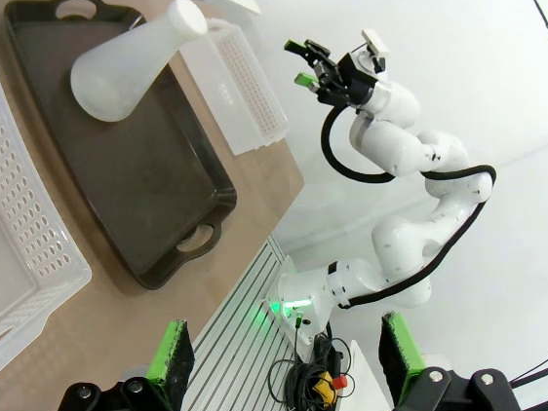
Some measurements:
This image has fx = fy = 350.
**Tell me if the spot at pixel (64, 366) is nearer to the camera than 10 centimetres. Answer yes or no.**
No.

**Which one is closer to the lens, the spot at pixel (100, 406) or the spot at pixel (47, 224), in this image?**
The spot at pixel (100, 406).

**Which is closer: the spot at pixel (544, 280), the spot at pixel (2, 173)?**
The spot at pixel (2, 173).

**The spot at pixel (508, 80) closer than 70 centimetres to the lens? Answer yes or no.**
No.

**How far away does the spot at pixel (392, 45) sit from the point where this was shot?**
138.0 centimetres.

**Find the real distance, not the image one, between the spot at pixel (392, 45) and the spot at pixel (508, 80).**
56.4 centimetres.

